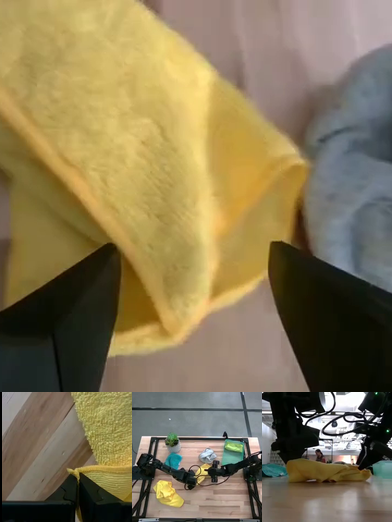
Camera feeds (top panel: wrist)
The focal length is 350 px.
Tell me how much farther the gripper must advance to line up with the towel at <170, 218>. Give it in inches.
0.7 in
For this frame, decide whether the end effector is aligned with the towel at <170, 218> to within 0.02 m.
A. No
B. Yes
B.
